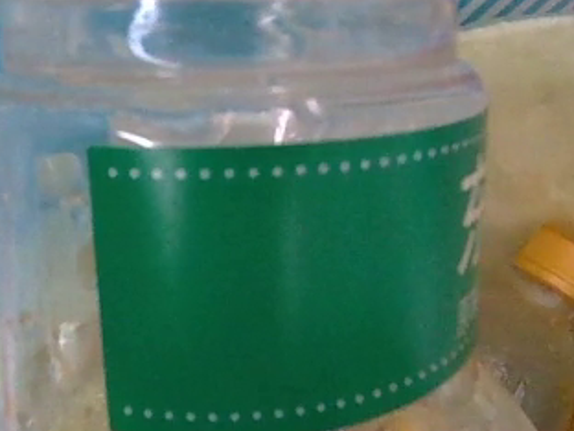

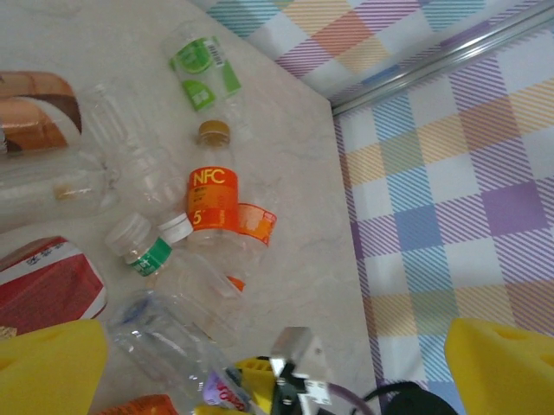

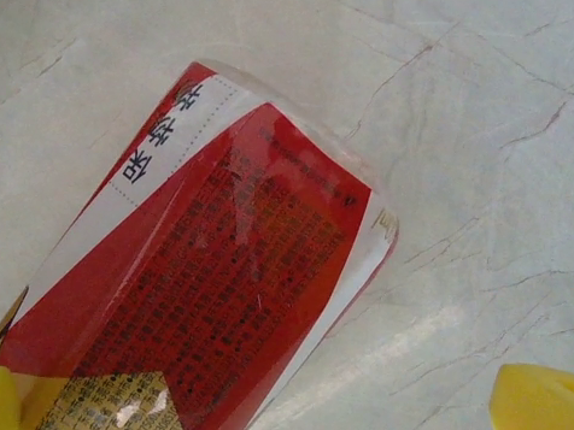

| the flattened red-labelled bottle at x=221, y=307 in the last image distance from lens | 4 in. |
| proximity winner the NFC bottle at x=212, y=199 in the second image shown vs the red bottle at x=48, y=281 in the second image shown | The red bottle. |
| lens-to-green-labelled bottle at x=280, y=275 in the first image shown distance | 3 in. |
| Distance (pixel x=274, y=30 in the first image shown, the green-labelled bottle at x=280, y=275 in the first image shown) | 1 in. |
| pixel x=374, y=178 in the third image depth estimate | 7 in. |
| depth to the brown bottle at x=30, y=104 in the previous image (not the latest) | 9 in. |
